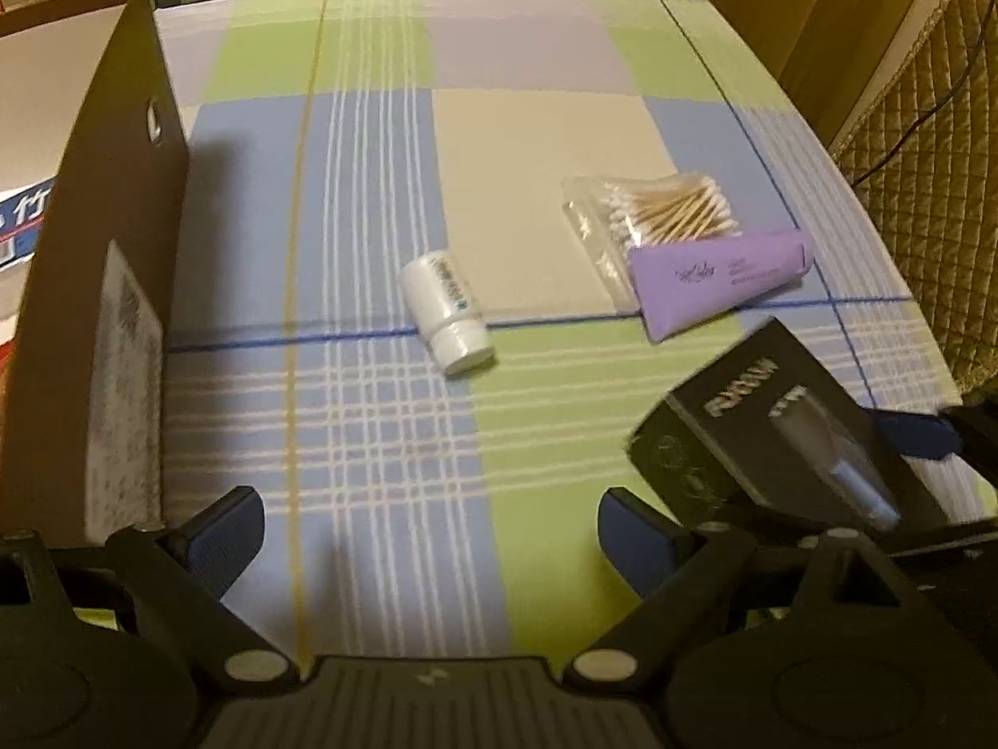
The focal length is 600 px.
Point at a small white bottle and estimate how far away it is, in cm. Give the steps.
Pixel: (445, 310)
Edge pixels: (418, 257), (473, 368)
Size in the image = √((473 - 418)² + (368 - 257)²) = 124 px
Actual size ≈ 5.1 cm
Depth = focal length · actual size / size in the image = 600 · 5.1 / 124 = 24.7 cm
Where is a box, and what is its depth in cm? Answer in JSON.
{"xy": [764, 429], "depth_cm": 19.2}
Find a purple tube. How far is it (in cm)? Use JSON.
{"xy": [684, 284], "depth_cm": 26.5}
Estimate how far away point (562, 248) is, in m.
0.293
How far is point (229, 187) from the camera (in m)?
0.298
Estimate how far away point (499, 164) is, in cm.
31.9
